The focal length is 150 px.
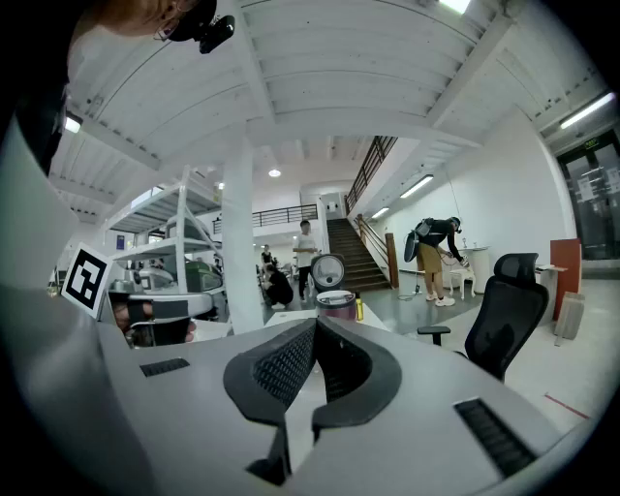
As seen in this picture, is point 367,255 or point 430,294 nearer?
point 430,294

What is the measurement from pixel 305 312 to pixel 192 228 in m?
1.172

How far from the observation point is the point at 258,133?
138.6 centimetres

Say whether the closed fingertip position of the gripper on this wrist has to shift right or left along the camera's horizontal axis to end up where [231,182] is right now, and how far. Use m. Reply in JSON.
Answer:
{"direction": "left", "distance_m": 0.861}

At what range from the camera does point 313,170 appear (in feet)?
21.272

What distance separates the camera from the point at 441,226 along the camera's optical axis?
172.9 cm

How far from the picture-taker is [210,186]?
1197mm

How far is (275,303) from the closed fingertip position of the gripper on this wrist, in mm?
2968

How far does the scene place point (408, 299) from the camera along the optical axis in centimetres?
229.0

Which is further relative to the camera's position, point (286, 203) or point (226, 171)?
point (286, 203)

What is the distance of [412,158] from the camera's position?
2.038 m

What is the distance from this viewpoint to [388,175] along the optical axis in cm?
280.4

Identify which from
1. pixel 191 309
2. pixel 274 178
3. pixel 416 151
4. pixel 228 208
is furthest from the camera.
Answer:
pixel 274 178

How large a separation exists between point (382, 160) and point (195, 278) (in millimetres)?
4004

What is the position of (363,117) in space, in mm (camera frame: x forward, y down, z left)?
(1343, -1517, -545)

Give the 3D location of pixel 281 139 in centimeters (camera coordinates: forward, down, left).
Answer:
(150.0, -129.6, 43.5)

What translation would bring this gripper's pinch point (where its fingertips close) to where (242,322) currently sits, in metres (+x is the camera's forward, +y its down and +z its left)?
(1.055, 0.642, 0.678)

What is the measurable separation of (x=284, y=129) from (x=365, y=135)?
3.329 ft

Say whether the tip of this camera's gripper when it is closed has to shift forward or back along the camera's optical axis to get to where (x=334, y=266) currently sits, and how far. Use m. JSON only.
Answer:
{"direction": "forward", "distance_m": 0.985}

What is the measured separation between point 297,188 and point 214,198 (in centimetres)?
589.4

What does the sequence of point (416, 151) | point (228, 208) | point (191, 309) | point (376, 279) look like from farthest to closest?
point (376, 279), point (416, 151), point (228, 208), point (191, 309)

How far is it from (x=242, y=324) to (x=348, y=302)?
1032 mm

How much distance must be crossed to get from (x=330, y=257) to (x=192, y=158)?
209.7 cm

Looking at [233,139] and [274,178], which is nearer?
[233,139]

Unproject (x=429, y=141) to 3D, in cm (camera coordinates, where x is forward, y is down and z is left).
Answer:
(152.7, -151.9, -162.9)

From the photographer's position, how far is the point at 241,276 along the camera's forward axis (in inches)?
47.22

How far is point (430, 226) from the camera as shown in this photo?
1787 mm
